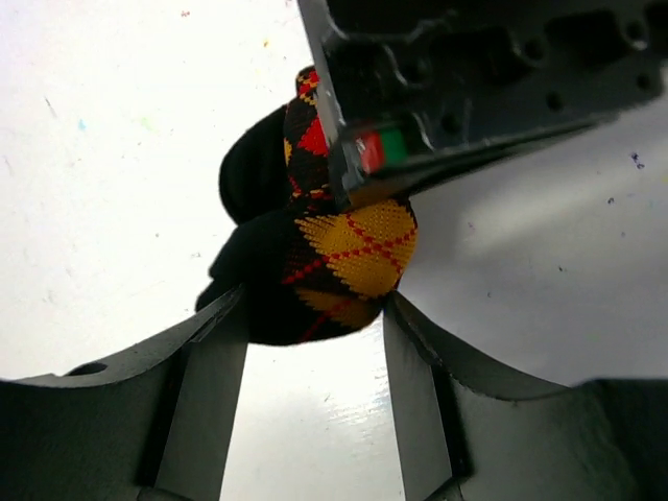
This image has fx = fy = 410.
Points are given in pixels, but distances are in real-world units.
**How far is point (72, 329) away from point (39, 69)?**
roughly 0.181 m

**How far is point (72, 329) from me, looking through this camera?**
roughly 0.291 m

**Checking: how far is point (343, 385) from my camera right now?**
roughly 0.207 m

**How far does the camera sit from point (423, 138)?**
roughly 0.061 m

